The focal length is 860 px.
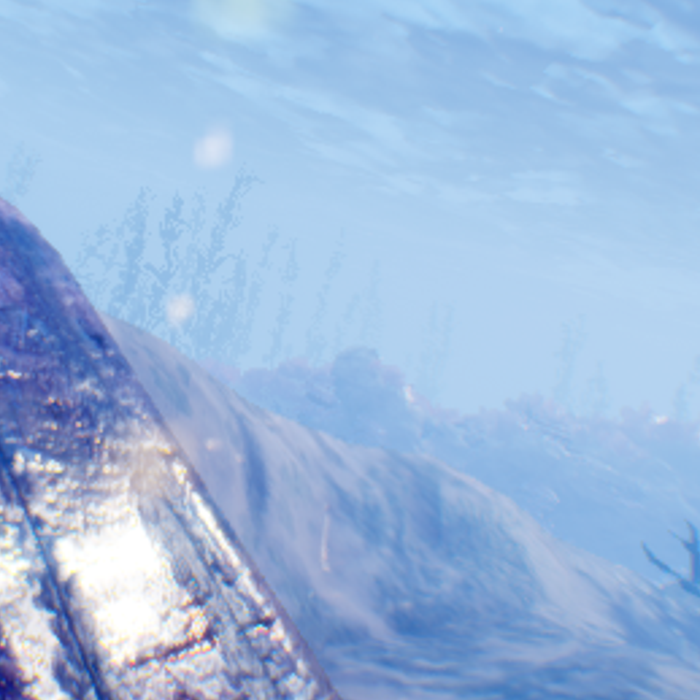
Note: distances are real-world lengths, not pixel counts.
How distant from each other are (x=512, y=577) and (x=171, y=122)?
41586 millimetres

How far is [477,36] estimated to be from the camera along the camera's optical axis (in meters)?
23.8

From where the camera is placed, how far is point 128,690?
308cm

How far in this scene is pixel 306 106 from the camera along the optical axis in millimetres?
35652

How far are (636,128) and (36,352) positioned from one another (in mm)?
27617

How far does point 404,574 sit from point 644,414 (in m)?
20.8

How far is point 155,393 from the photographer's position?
7.32m

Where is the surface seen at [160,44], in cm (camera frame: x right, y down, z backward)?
(-738, -1191, -3167)

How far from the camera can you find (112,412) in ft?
13.3

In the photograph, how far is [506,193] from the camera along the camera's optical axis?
1676 inches

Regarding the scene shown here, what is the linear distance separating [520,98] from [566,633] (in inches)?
898

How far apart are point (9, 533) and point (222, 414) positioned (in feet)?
16.8

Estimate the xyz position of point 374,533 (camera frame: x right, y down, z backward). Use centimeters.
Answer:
(15, 176, -907)

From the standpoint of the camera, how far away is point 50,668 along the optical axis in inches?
110

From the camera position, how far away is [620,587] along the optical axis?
11312 millimetres

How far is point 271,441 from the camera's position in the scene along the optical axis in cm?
864

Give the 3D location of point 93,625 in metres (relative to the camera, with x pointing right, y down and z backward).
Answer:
(-0.93, 0.96, -3.10)
